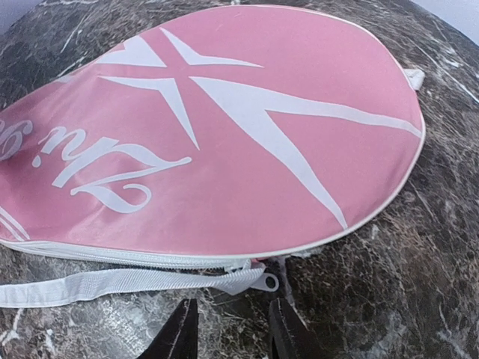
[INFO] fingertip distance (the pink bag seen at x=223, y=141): 10.0 cm
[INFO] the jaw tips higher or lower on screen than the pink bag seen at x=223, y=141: lower
